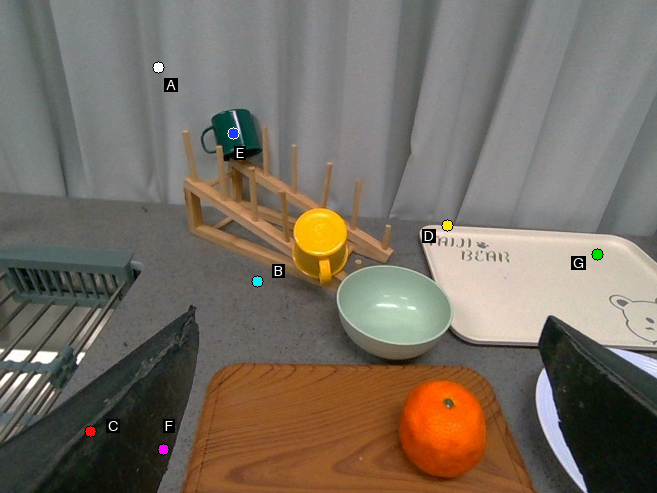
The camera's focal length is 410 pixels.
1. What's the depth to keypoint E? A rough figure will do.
26 in
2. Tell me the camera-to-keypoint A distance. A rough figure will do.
26 in
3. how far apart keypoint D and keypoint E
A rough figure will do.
16 in
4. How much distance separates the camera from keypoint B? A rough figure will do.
23 in
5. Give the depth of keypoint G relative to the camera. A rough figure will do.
28 in
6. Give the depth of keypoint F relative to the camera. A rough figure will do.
3 in
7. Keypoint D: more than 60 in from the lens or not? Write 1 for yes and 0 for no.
0
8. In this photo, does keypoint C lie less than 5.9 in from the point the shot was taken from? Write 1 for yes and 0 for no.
1
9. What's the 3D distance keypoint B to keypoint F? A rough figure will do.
20 in
